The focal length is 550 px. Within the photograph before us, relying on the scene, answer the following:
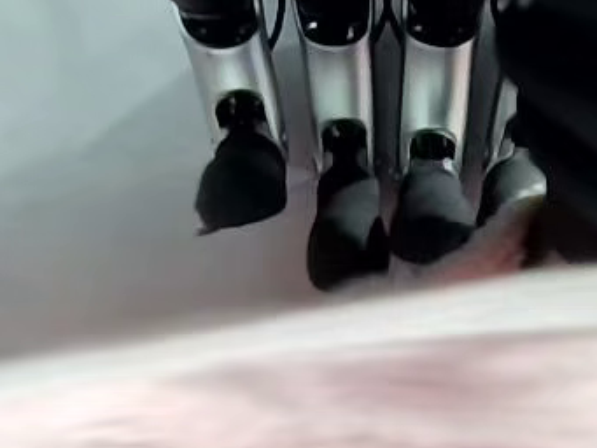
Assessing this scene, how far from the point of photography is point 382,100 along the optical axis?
0.133 m

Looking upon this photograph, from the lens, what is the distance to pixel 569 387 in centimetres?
10.9

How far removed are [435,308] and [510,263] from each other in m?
0.019

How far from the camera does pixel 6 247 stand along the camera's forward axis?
18.3 centimetres

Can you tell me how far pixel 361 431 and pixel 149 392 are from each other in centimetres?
5.0

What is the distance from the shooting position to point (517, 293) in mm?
109

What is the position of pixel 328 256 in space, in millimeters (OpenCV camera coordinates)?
(7, 8, 125)

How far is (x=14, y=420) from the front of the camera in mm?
143

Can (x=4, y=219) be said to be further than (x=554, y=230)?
Yes

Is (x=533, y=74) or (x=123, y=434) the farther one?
(x=123, y=434)

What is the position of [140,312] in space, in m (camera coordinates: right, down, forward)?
(-0.045, 0.026, 0.170)

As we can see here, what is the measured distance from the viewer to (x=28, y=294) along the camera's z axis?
17.9 cm

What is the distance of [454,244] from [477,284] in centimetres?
1.0

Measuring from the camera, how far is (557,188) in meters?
0.086

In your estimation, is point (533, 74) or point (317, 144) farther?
point (317, 144)

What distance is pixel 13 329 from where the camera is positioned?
0.583 ft

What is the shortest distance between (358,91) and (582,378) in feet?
0.269

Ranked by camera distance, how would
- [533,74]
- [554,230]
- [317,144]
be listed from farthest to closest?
[317,144]
[554,230]
[533,74]

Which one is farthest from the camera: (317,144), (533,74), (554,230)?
(317,144)

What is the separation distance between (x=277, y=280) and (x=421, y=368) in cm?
5.4

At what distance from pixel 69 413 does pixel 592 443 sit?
12.1 cm

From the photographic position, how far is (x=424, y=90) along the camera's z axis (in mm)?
121

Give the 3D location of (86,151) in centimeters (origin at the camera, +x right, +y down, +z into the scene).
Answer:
(-6.3, -2.2, 18.2)
